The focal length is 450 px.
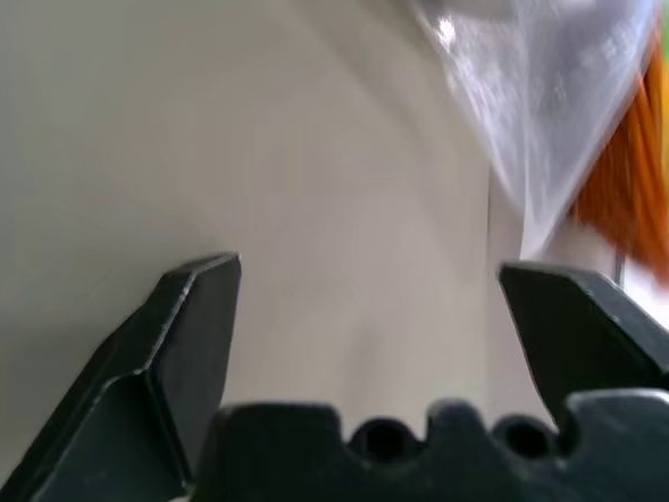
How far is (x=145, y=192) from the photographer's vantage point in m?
0.089

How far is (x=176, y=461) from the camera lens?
0.067 m

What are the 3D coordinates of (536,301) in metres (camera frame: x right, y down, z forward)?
(0.040, 0.010, 0.088)

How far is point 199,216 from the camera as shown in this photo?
97 millimetres

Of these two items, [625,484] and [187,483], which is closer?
[625,484]

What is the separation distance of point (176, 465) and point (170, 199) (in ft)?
0.167

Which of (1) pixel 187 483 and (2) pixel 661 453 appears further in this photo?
(1) pixel 187 483

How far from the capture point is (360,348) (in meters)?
0.141

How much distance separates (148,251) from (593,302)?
0.264 feet

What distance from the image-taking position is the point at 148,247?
0.292 feet

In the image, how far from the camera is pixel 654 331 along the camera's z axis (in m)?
0.062

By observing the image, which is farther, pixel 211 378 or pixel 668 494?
pixel 211 378

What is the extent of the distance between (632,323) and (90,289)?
8.9cm

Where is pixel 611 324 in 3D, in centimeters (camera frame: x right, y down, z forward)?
(4.0, 1.1, 6.4)

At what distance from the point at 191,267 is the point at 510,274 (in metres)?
0.070

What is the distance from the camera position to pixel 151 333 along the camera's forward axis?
65 millimetres

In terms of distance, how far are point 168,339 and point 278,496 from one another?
0.030 meters

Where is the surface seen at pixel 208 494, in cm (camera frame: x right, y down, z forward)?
(-1.3, 2.5, 4.5)

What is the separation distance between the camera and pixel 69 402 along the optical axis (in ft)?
0.184

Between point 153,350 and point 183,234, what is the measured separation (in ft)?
0.124

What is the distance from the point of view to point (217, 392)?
81 millimetres
